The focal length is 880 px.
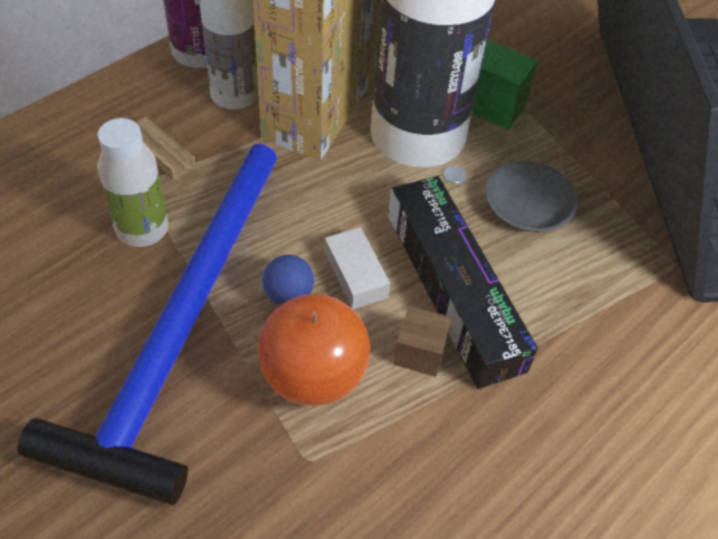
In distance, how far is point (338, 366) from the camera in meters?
0.59

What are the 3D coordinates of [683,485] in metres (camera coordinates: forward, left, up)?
(0.613, -0.227, -0.151)

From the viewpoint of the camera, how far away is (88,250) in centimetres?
70.9

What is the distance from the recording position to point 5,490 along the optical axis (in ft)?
1.93

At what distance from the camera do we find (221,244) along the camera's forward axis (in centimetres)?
68.8

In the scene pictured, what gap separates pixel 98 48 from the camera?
1.86m

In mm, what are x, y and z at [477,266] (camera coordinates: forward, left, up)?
(669, -90, 2)

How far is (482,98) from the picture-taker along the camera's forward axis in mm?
801

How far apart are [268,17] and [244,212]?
0.504 feet

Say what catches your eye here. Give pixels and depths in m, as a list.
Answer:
- bottle (229, 31): 0.740 m
- block (165, 150): 0.759 m
- box (461, 282): 0.659 m
- hammer (153, 364): 0.621 m

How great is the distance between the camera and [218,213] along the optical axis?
2.316ft

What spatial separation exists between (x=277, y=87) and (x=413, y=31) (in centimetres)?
13.0

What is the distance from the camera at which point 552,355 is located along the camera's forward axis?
67.1 centimetres
